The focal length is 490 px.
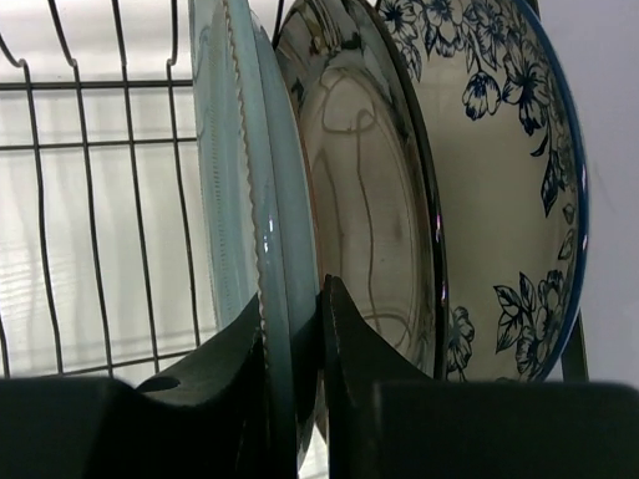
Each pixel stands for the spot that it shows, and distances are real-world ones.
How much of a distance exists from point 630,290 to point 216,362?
0.343 meters

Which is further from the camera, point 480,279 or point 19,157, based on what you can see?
point 19,157

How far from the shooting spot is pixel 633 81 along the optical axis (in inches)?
12.00

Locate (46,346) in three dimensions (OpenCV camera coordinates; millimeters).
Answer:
(-165, 65, 299)

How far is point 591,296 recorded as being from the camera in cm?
36.8

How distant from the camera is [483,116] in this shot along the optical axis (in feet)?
0.716

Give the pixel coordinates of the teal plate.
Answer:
(222, 146)

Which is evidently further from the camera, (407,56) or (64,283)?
(64,283)

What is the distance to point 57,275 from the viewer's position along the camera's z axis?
0.993ft

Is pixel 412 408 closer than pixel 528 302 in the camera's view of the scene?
Yes

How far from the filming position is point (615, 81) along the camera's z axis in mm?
316

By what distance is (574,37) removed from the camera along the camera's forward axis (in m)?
0.337

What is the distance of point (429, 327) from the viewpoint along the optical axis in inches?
6.05

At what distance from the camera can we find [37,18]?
30.5 cm

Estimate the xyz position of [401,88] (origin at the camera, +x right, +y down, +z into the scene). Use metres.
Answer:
(0.025, -0.045, 0.146)

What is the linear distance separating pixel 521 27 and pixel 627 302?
0.250m

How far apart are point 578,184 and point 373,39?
0.272 ft

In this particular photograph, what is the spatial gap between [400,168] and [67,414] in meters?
0.130
